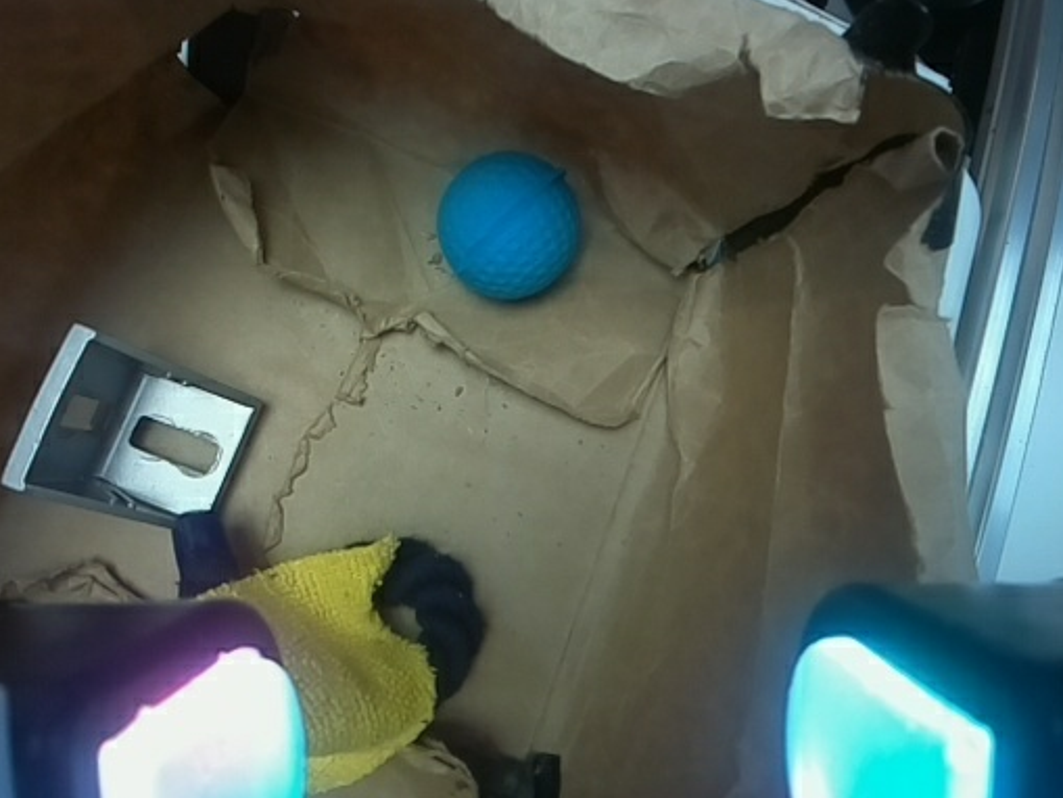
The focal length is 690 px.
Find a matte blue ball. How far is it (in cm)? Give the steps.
Pixel: (506, 209)
Opposite edges: (509, 153), (509, 299)
Apparent span = 299 - 153 = 146 px
Actual span ≈ 4.1 cm
Distance = focal length · actual span / apparent span = 690 · 4.1 / 146 = 19.4 cm
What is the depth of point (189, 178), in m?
0.205
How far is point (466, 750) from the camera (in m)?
0.196
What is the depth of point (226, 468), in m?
0.193
